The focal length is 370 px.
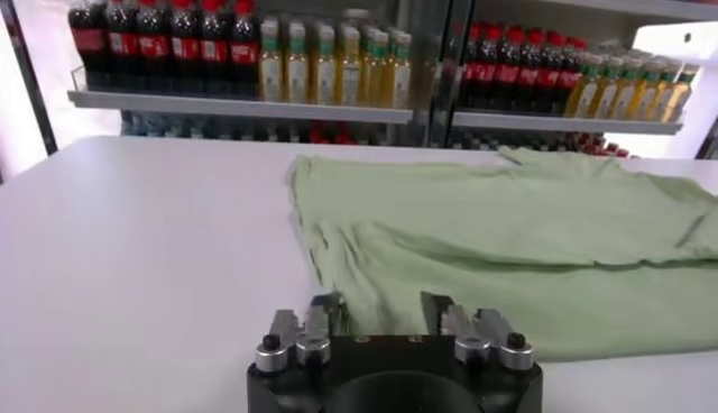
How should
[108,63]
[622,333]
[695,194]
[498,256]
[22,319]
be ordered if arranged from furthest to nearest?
[108,63] > [695,194] > [498,256] > [622,333] > [22,319]

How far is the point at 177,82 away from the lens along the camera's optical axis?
95.1 cm

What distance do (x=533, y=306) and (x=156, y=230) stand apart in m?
0.318

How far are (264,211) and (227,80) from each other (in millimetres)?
747

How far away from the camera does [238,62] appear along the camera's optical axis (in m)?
0.950

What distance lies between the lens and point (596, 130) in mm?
1224

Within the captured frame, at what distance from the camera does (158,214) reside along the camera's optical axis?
0.342 m

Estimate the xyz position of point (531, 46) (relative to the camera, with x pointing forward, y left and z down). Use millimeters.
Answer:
(1089, -502, -485)

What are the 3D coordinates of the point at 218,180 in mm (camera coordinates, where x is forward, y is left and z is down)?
(415, 163, -33)

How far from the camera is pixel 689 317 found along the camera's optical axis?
293 millimetres

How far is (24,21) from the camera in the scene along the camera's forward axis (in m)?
1.217

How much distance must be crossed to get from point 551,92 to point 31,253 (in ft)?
4.179

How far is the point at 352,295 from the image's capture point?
26.7 centimetres

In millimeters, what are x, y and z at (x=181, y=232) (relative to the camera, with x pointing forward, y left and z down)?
(321, 159, 20)

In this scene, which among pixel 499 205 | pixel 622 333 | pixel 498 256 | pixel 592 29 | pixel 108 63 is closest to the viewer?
pixel 622 333

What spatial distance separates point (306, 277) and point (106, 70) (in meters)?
0.946

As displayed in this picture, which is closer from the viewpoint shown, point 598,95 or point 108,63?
point 108,63

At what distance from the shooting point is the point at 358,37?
3.242 ft

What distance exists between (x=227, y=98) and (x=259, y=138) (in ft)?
0.691

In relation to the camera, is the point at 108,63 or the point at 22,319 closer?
the point at 22,319

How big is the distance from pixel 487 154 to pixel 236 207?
407mm

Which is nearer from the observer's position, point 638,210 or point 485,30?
point 638,210

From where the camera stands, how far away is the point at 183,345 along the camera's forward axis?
22.0 centimetres
